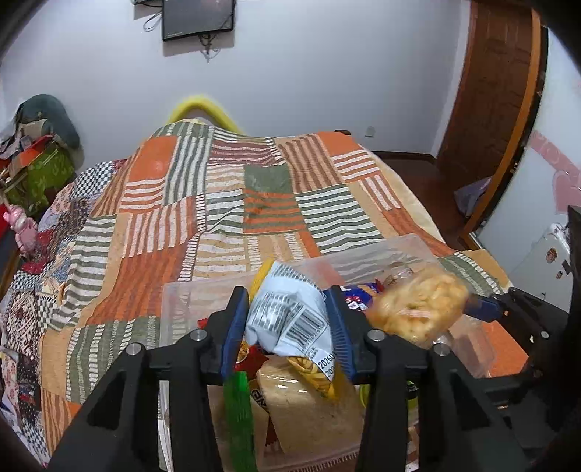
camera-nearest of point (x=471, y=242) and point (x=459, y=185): Point (x=471, y=242)
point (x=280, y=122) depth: 1.36 m
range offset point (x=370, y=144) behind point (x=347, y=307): 1.58 m
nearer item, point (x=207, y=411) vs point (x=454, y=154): Point (x=207, y=411)
